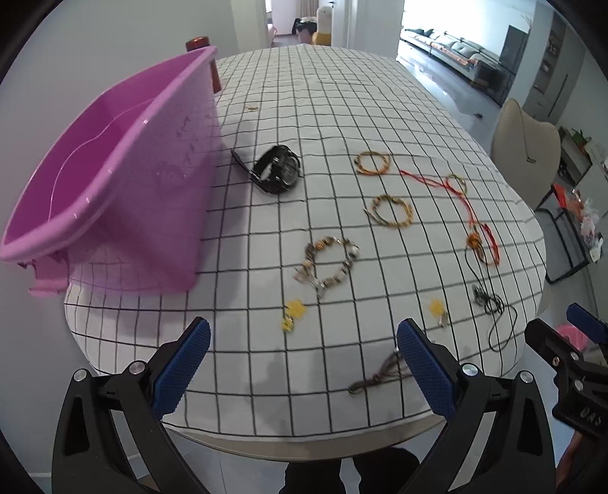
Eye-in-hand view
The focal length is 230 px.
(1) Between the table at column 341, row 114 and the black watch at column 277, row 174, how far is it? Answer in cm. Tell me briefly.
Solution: About 26.1 cm, straight-line.
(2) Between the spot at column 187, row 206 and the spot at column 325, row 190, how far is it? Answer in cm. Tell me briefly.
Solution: About 18.5 cm, straight-line.
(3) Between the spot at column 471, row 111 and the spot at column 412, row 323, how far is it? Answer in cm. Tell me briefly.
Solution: About 373.3 cm, straight-line.
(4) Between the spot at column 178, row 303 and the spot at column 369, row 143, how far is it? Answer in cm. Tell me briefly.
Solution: About 39.0 cm, straight-line.
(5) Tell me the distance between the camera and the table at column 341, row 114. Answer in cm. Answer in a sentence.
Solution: I'd say 42.1 cm.
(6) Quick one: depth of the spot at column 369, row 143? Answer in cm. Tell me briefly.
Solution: Around 37.1 cm.
